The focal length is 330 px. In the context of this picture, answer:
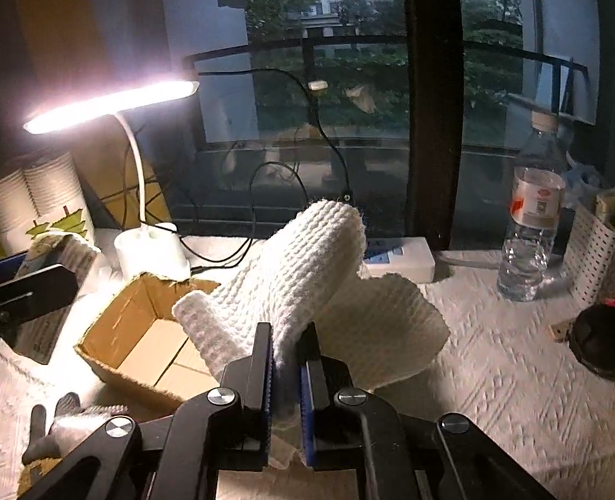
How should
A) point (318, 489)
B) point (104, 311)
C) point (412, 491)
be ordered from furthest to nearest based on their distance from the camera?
point (104, 311) > point (318, 489) > point (412, 491)

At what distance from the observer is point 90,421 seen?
0.190 metres

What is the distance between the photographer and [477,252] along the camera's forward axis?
1.474ft

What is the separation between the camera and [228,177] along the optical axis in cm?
54.8

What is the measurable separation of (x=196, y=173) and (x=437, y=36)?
0.439 metres

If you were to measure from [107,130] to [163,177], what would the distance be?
12.8 cm

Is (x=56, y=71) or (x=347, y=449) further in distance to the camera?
(x=56, y=71)

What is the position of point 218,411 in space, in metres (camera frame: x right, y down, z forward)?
(-0.021, 0.039, 0.072)

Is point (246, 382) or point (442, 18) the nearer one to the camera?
point (246, 382)

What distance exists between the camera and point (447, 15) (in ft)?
1.099

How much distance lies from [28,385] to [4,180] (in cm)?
25.3

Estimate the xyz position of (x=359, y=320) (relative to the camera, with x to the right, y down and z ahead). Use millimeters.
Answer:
(22, 29, 135)

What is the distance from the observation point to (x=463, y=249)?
19.12 inches

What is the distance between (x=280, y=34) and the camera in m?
0.440

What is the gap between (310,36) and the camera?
0.437 m

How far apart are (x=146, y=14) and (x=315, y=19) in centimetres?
29.7

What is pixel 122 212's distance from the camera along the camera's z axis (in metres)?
0.528
